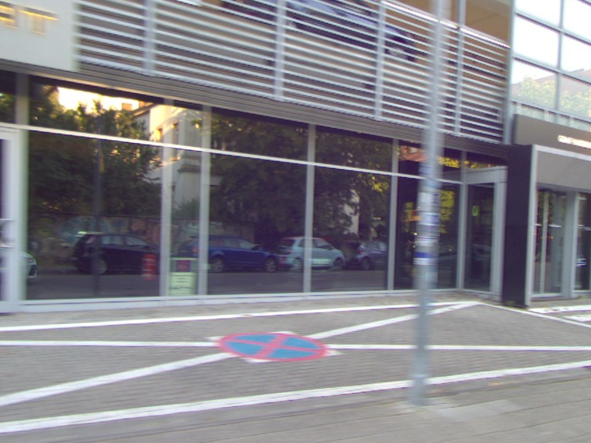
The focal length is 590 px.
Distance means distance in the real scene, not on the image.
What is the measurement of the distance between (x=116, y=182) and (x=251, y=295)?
16.5m

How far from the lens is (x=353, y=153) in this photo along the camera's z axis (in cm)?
2908

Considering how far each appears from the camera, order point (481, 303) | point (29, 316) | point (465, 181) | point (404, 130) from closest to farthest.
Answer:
point (29, 316)
point (481, 303)
point (404, 130)
point (465, 181)

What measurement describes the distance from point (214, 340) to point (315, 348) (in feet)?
4.04

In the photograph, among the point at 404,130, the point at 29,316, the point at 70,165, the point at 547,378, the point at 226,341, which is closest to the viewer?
the point at 547,378

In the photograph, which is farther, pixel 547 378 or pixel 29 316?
pixel 29 316

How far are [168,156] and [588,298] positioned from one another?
9749 mm

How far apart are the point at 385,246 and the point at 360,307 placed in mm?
2195

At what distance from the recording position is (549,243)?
14.4 m

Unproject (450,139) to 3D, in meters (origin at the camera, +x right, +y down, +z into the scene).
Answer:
(3.44, -1.73, 13.10)

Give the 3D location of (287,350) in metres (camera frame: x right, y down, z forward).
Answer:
(-0.09, 1.46, 6.88)

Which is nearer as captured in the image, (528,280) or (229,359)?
(229,359)

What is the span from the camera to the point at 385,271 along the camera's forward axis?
1200cm

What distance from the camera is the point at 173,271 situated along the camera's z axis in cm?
964

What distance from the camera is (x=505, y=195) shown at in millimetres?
11687

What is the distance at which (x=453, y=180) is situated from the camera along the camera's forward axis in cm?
1332

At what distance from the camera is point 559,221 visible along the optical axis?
14.0 metres

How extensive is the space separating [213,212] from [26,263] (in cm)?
1676

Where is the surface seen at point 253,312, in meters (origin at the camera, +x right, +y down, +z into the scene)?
(-0.64, 1.34, 8.94)

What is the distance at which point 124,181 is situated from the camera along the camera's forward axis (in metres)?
25.3

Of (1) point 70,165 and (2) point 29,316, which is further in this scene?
(1) point 70,165

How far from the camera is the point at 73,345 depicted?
6.45 metres

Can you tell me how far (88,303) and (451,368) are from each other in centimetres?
530
